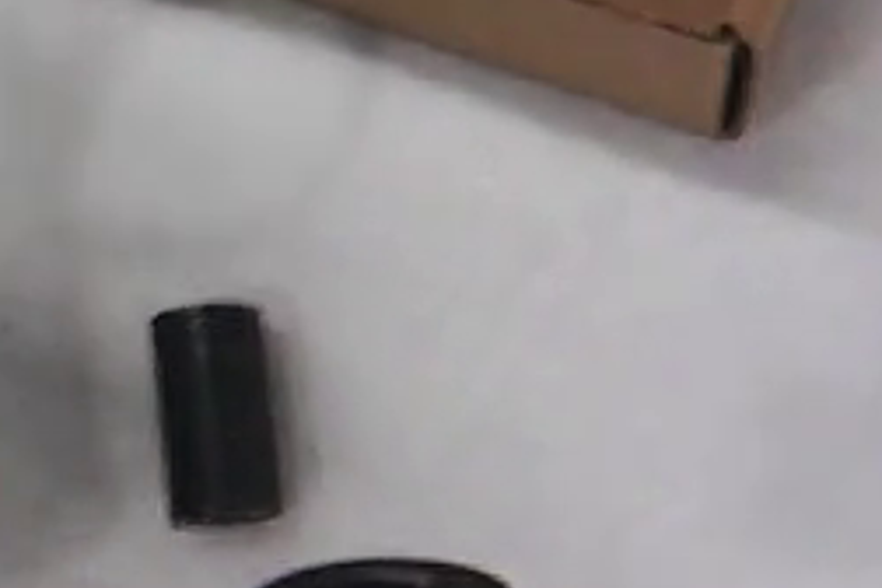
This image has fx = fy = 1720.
How much jaw opening does the loose sleeve at pixel column 215, row 414 require? Give it in inches. Reply in plain English.
Answer: It measures about 0.7 inches.
How long is the loose sleeve at pixel column 215, row 414 from one end to the other? Give it in inches. Reply in plain English.
Answer: Estimated 1.3 inches.
